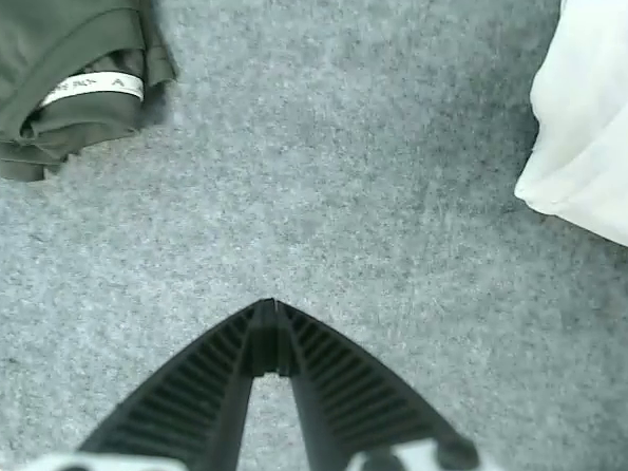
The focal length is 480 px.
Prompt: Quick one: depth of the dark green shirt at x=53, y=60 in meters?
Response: 0.233m

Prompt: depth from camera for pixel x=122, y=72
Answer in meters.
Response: 0.235m

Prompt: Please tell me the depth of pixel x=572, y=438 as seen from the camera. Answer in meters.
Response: 0.248m

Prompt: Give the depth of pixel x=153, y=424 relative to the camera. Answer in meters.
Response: 0.085m

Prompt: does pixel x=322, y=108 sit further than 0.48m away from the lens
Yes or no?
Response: no

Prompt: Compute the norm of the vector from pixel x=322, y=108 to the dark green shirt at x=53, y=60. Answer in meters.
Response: 0.136m

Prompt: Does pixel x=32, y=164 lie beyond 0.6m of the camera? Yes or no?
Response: no

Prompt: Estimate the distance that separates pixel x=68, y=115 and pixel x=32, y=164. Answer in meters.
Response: 0.044m

